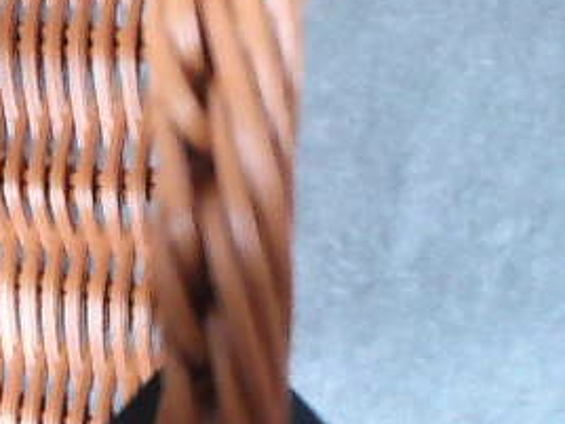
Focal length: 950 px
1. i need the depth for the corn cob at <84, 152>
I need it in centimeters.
This image doesn't seem to have a corn cob in it.
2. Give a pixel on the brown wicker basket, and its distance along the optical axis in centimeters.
<3, 230>, 18.3 centimeters
